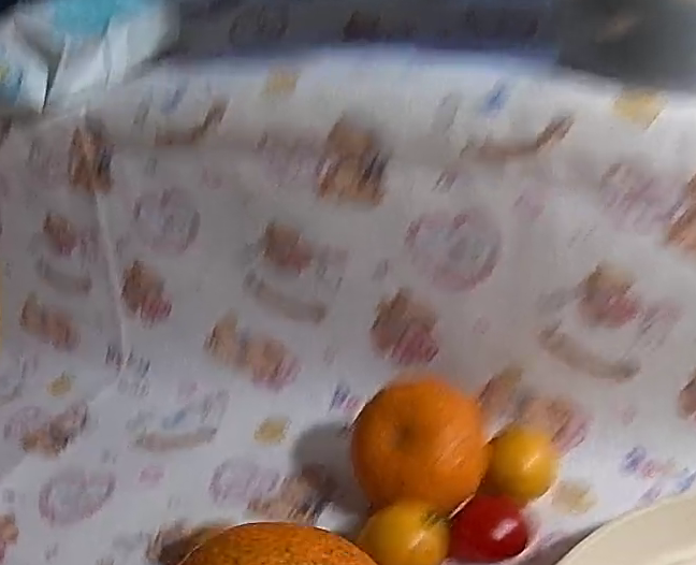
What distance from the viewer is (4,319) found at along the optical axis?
14.34 inches

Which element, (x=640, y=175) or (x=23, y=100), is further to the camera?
(x=23, y=100)

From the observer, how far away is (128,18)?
31.5cm

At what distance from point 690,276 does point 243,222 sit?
0.591 feet

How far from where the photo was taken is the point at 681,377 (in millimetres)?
233

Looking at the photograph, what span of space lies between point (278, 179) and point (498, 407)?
0.425 feet

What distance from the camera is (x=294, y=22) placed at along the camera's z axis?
1.133 feet

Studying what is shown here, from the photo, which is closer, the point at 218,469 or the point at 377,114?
the point at 377,114

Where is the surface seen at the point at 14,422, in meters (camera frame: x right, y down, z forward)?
(-0.173, 0.066, 0.305)

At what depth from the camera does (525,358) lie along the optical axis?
0.255 metres

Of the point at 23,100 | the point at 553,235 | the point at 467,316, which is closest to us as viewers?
the point at 553,235

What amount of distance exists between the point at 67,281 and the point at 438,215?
0.204m

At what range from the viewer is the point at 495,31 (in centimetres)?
30.1

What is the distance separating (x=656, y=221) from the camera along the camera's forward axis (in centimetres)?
21.6

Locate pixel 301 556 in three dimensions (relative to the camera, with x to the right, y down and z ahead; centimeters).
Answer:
(-0.7, 4.5, 10.2)

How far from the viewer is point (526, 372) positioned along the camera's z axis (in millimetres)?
257

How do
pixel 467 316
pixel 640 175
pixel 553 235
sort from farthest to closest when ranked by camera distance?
pixel 467 316 → pixel 553 235 → pixel 640 175

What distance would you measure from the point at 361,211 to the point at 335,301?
0.144 ft

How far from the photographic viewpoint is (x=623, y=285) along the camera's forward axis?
0.228 meters

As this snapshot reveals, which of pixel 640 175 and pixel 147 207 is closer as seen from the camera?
pixel 640 175

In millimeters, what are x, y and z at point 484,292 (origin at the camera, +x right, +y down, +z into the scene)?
(53, 3, 253)

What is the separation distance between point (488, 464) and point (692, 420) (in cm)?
9.1

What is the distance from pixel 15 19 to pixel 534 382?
0.285 m
